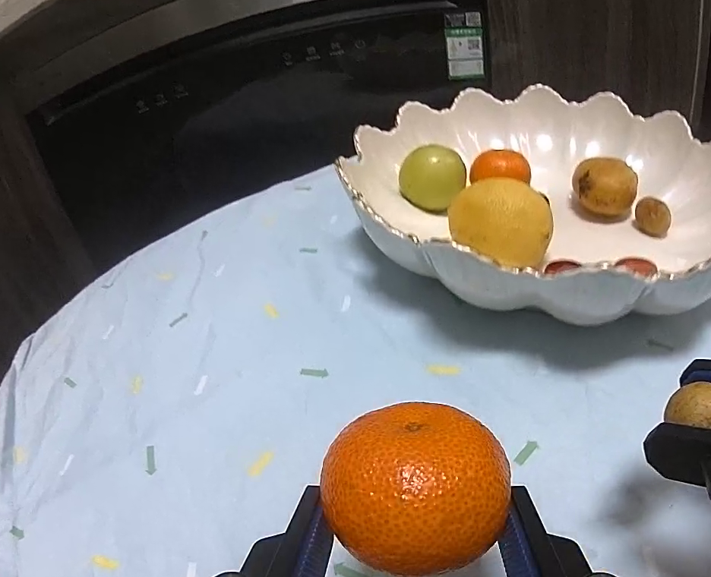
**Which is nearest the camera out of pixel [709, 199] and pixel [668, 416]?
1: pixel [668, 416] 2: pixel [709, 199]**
1

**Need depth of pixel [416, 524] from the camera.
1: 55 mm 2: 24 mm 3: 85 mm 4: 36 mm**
3

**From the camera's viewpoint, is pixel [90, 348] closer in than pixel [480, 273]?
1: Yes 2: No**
2

